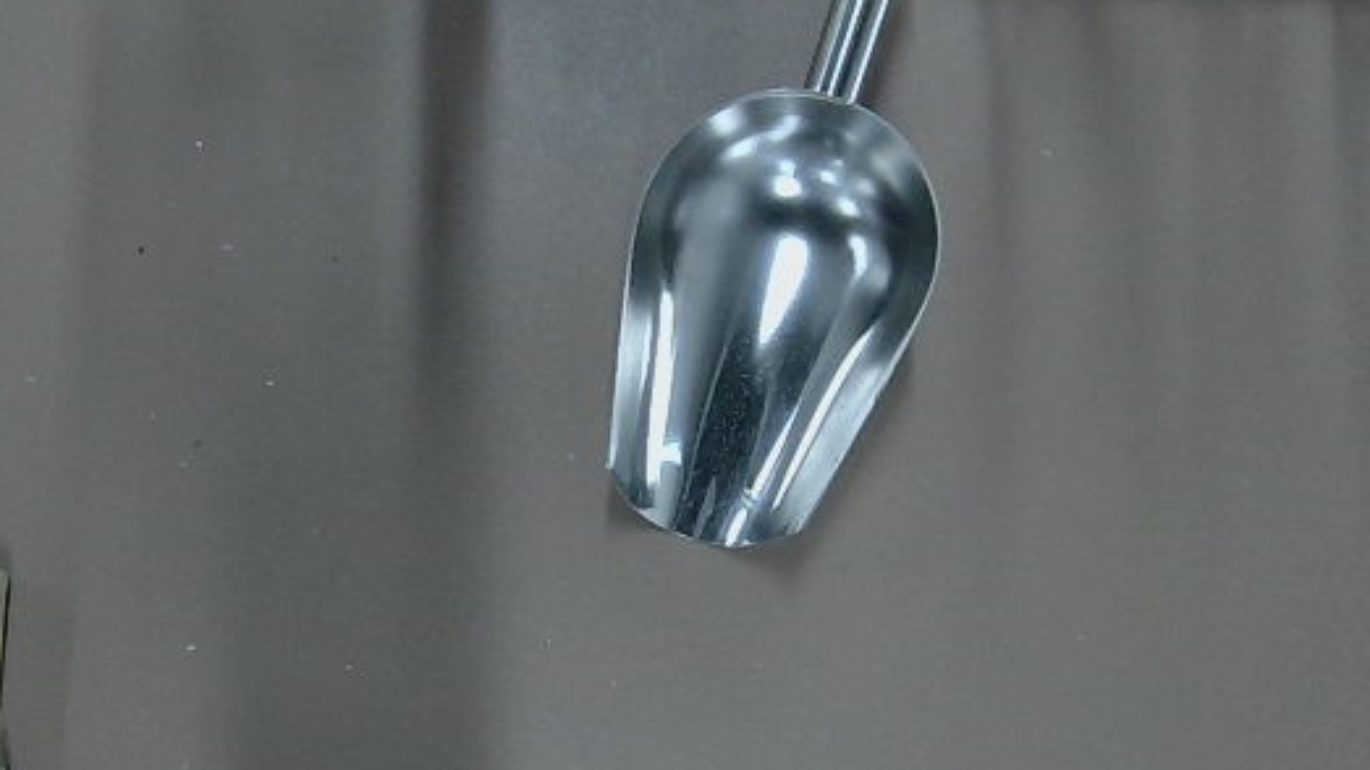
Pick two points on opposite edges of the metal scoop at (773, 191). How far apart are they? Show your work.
Actual span: about 8.7 cm
Edges: (665, 162), (935, 236)
Span in the image = sqrt((935 - 665)^2 + (236 - 162)^2) = 280 px
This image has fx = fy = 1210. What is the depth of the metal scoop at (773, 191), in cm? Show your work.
Distance from the camera = focal length * actual span / span in the image = 1210 * 8.7 / 280 = 37.6 cm
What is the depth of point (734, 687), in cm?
40.3
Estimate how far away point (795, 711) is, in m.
0.402
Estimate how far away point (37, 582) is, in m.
0.414
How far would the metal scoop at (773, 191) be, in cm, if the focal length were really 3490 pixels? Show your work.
Distance from the camera = focal length * actual span / span in the image = 3490 * 8.7 / 280 = 108.4 cm
